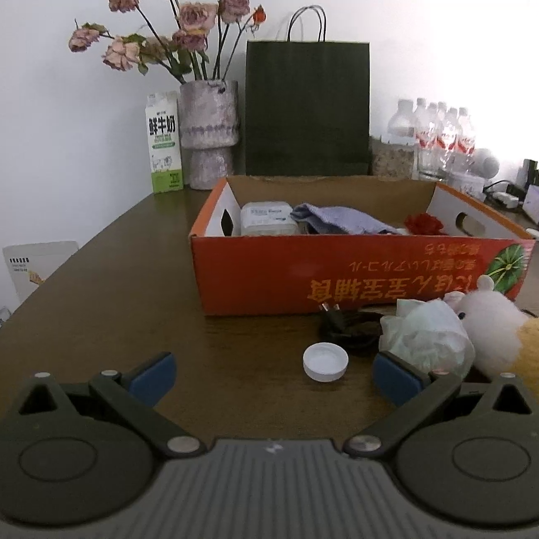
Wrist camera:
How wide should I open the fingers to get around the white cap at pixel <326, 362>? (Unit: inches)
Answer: approximately 1.2 inches
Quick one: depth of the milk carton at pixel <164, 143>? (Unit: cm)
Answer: approximately 61.0 centimetres
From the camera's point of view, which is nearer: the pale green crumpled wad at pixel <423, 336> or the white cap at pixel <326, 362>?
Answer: the pale green crumpled wad
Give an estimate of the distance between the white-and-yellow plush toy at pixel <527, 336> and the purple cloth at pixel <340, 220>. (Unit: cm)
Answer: approximately 21.8 centimetres
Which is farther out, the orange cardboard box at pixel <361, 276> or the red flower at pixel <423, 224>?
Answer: the red flower
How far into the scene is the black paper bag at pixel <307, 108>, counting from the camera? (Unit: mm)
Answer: approximately 554 millimetres
